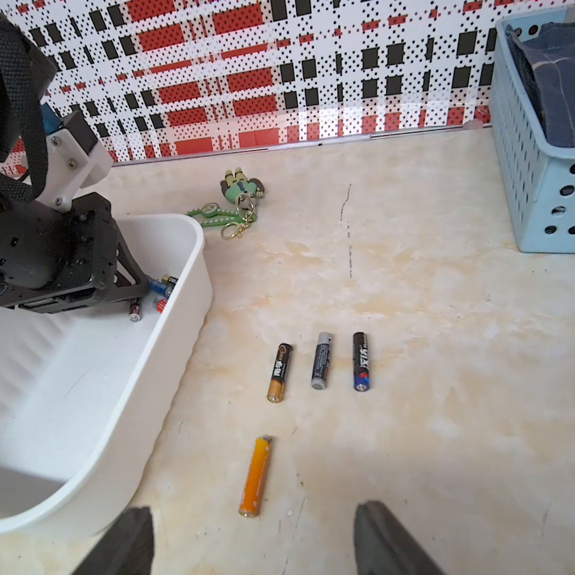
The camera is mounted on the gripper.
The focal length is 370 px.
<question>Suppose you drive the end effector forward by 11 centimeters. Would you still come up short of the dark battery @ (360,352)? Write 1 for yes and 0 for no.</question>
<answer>1</answer>
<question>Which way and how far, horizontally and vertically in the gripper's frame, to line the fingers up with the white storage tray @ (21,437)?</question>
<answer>18.0 centimeters to the left, then 11.3 centimeters down</answer>
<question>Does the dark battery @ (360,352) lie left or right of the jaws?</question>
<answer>Right</answer>
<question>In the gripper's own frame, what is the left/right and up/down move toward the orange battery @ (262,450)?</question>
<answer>0.7 centimeters to the right, then 8.1 centimeters down</answer>
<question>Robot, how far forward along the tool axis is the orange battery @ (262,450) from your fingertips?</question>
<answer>11.1 centimeters</answer>
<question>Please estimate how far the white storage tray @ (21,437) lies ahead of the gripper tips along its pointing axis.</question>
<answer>15.6 centimeters</answer>
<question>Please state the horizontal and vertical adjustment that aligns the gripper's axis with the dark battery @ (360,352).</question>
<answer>7.7 centimeters to the right, then 4.5 centimeters down</answer>
